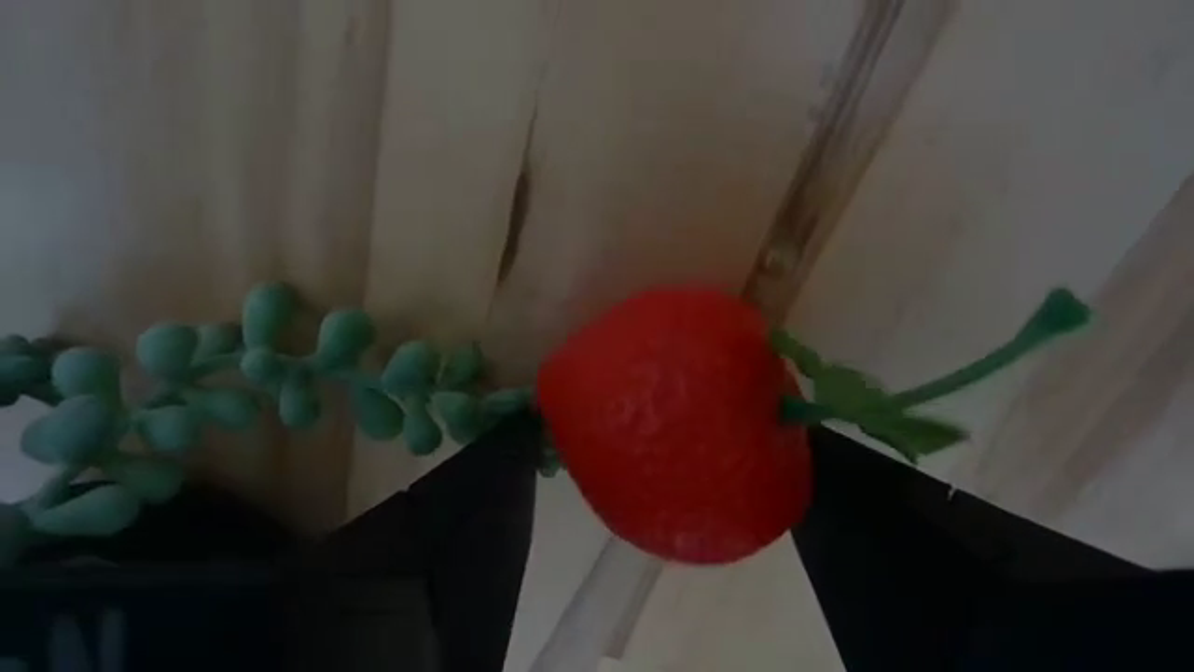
### Looking at the picture, what's the actual width of the green pod seen at (68, 437), in cm?
About 1.0 centimetres.

